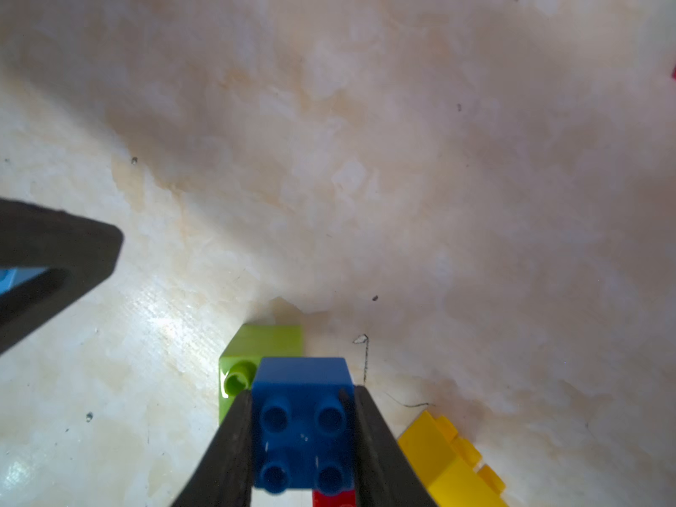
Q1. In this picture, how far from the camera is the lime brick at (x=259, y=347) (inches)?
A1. Around 4.6 in.

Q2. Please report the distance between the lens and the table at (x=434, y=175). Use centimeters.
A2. Its depth is about 15.0 cm.

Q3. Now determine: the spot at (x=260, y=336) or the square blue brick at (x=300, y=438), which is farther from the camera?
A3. That would be the spot at (x=260, y=336).

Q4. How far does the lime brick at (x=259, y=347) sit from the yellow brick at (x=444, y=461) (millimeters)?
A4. Straight line: 88 mm.

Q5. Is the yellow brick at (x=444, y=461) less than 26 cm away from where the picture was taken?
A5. Yes

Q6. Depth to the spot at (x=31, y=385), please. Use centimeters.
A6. 13.0 cm from the camera.

